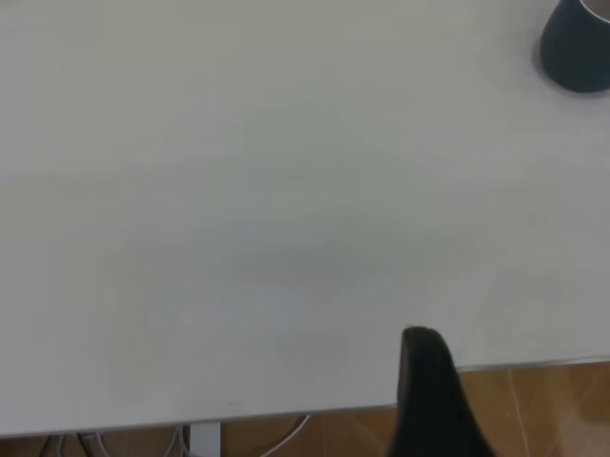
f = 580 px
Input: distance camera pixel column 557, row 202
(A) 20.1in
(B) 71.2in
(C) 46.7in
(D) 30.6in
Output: A
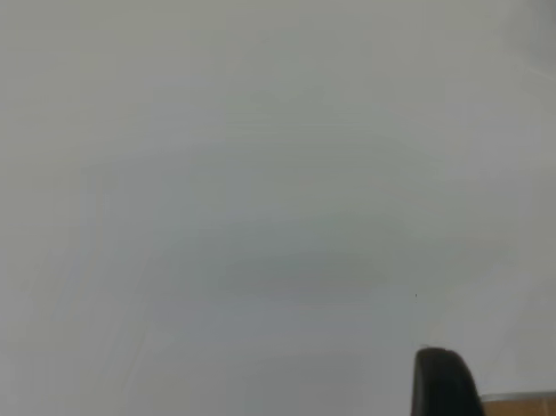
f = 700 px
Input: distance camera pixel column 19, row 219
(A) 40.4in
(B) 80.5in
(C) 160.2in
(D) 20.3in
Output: D
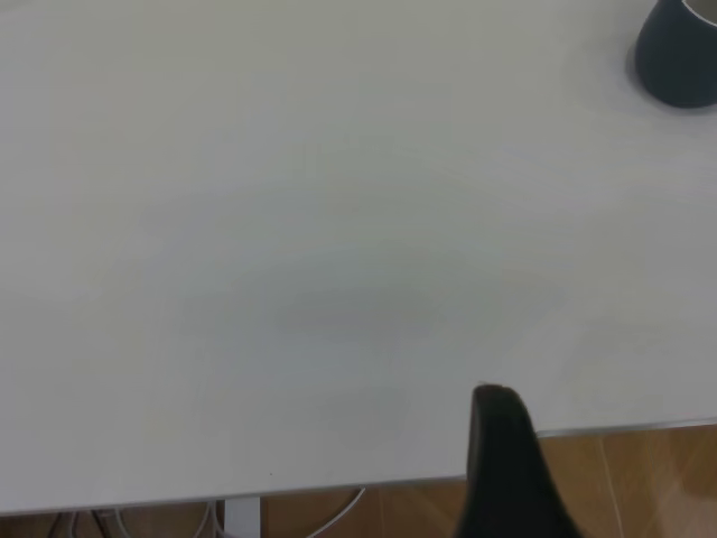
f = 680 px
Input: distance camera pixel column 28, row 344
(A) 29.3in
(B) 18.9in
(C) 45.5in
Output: B
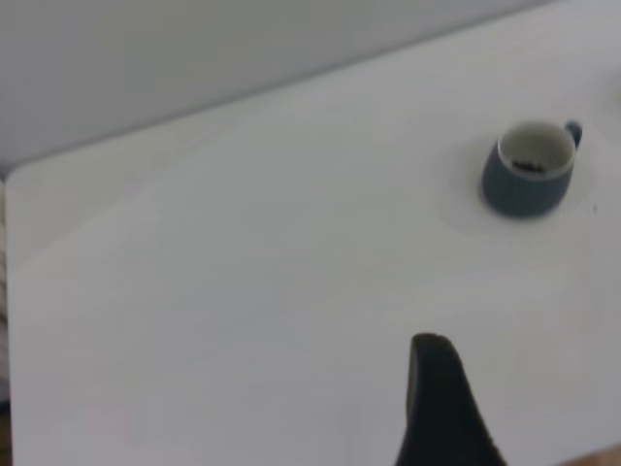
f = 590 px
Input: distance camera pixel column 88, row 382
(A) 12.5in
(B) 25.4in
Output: B
